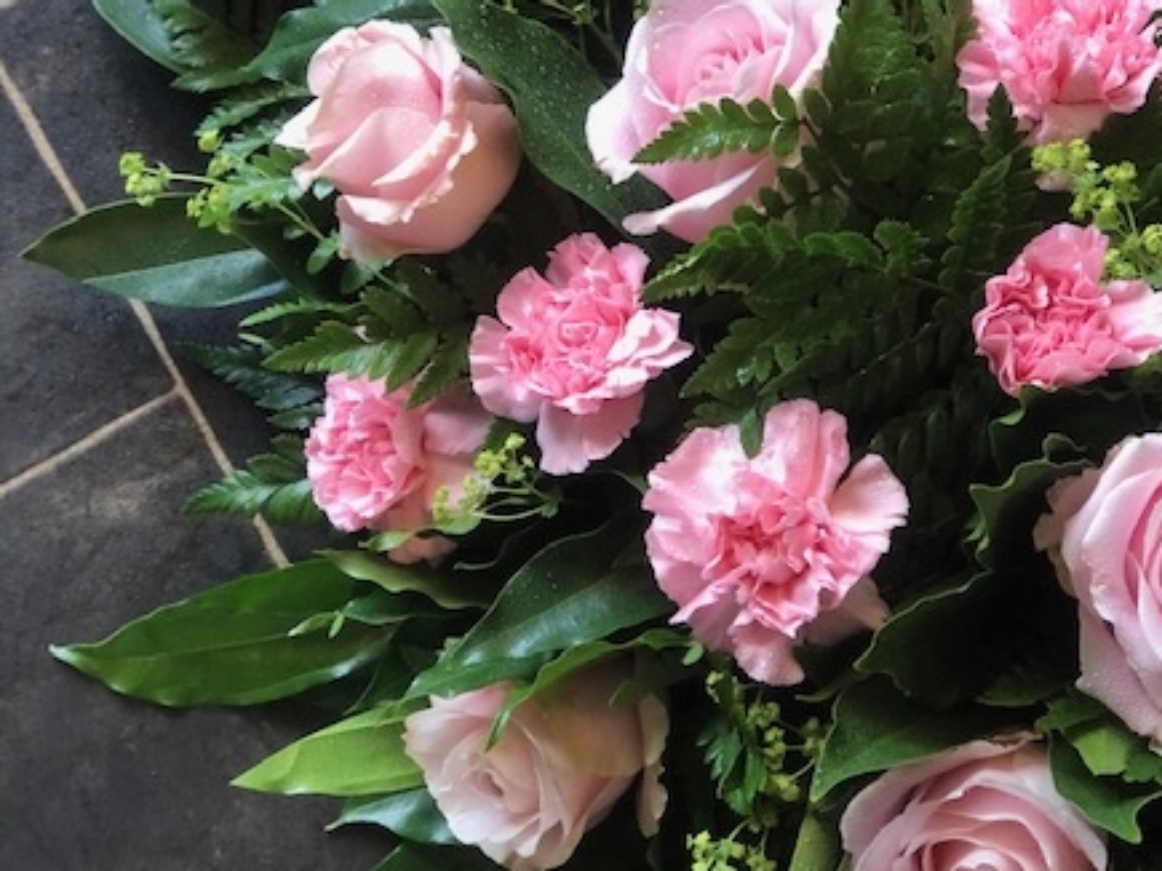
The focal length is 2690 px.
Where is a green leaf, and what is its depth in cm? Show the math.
Position in the image: (233, 642)
Opposite edges: (60, 661), (383, 631)
Apparent size = sqrt((383 - 60)**2 + (661 - 631)**2) = 324 px
Physical size ~ 9.3 cm
Distance from the camera = focal length * physical size / apparent size = 2690 * 9.3 / 324 = 77.2 cm
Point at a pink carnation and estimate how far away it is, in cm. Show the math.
Position in the image: (773, 535)
Opposite edges: (727, 647), (824, 412)
Apparent size = sqrt((824 - 727)**2 + (647 - 412)**2) = 254 px
Physical size ~ 5.9 cm
Distance from the camera = focal length * physical size / apparent size = 2690 * 5.9 / 254 = 62.5 cm
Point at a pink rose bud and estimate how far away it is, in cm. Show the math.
Position in the image: (540, 765)
Opposite edges: (426, 781), (663, 744)
Apparent size = sqrt((663 - 426)**2 + (781 - 744)**2) = 240 px
Physical size ~ 6.1 cm
Distance from the camera = focal length * physical size / apparent size = 2690 * 6.1 / 240 = 68.4 cm
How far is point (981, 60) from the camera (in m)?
0.641
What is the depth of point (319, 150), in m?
0.653
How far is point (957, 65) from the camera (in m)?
0.646
